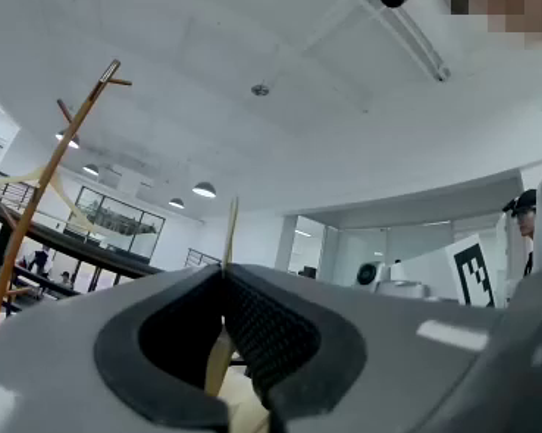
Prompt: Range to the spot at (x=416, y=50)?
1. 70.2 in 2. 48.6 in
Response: 1

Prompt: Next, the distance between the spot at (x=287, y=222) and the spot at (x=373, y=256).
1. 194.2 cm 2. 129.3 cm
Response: 1

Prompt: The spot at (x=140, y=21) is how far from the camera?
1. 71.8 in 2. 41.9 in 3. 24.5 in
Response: 1

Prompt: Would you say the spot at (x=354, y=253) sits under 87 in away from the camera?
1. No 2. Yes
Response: 1

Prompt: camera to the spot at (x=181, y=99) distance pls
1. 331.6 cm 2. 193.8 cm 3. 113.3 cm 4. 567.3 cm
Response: 1

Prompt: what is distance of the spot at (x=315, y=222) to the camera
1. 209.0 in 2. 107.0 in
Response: 1

